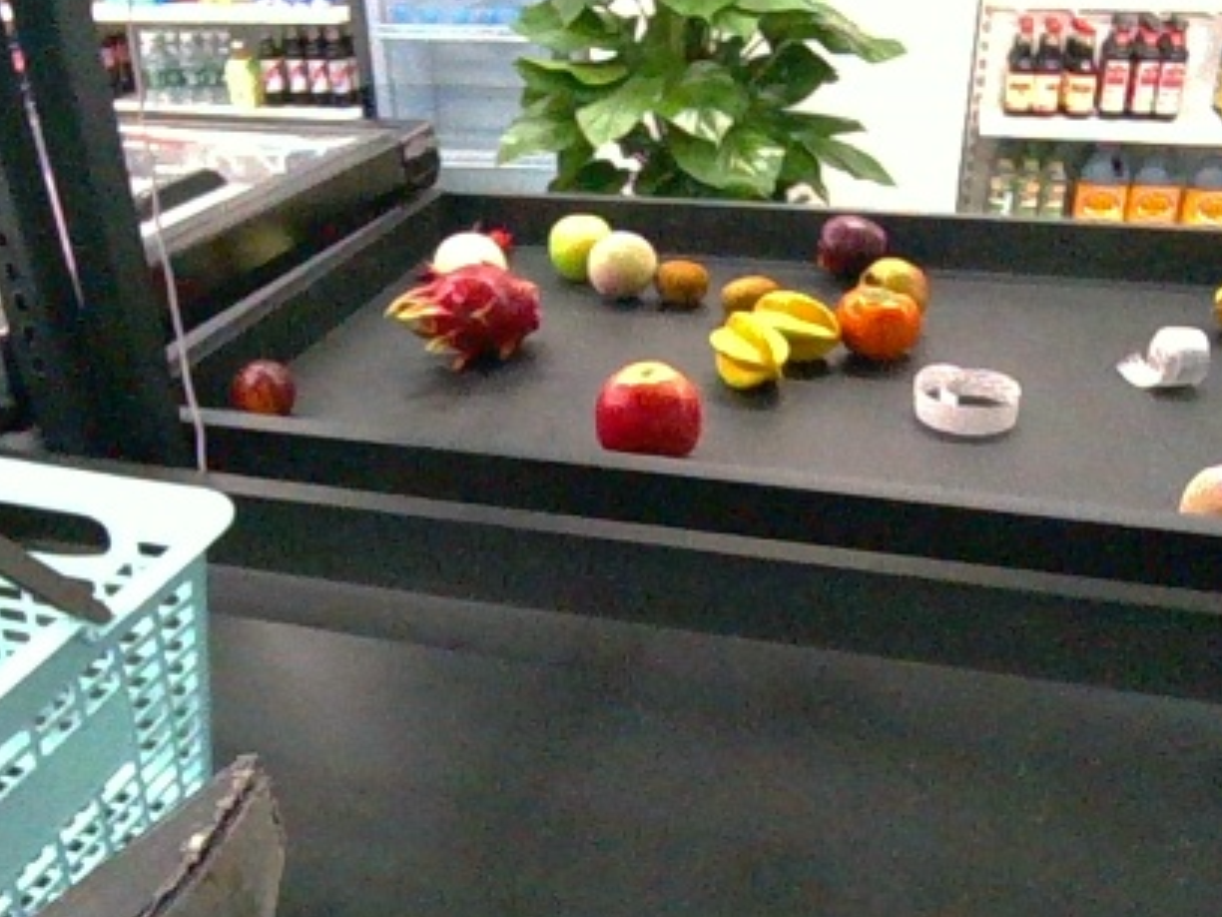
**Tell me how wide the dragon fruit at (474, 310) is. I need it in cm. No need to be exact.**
12 cm or so.

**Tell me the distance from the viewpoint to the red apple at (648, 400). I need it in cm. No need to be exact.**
Estimated at 107 cm.

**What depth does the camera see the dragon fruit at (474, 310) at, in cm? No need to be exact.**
Roughly 126 cm from the viewpoint.

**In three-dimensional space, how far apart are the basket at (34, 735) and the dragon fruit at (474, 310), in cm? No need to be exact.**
Somewhere around 83 cm.

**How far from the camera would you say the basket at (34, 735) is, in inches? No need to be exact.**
Roughly 19 in.

